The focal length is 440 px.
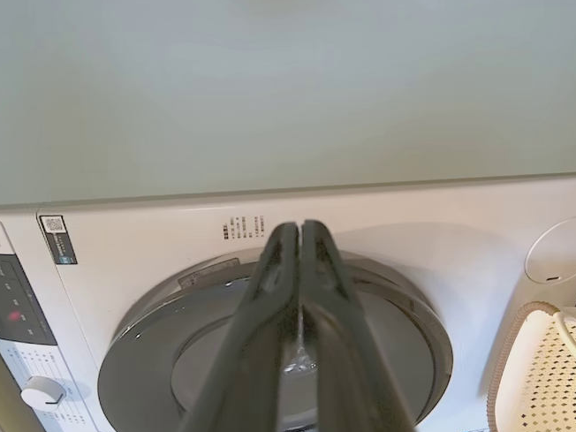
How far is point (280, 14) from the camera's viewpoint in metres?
0.353

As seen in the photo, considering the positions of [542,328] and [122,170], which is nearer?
[122,170]

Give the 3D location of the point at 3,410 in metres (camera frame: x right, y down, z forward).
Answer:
(-0.401, 0.274, 0.623)

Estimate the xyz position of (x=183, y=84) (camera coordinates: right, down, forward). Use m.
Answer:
(-0.095, -0.118, 0.378)

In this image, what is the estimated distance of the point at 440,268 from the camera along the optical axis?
1.772 ft

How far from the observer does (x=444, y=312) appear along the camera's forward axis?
1.943 ft

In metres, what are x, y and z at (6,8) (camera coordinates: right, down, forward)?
(-0.227, -0.166, 0.329)

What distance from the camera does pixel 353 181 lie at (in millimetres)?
452

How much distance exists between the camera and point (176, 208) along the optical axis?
445 millimetres

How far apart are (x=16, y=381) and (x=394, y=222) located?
1.912ft

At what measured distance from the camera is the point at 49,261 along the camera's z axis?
18.74 inches

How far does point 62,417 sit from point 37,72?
1.741 feet

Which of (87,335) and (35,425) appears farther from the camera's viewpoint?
(35,425)

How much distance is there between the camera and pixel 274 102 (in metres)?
0.396

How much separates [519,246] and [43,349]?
2.026ft

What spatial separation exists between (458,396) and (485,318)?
0.605 feet

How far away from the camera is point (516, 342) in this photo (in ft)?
1.975

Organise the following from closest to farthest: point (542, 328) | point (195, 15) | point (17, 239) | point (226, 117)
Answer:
point (195, 15) < point (226, 117) < point (17, 239) < point (542, 328)

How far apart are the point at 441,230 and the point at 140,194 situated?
1.114 ft

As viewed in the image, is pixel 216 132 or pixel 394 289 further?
pixel 394 289

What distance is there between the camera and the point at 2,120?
0.380m

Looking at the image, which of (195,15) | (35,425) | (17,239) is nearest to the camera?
(195,15)

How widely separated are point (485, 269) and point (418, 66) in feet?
0.972
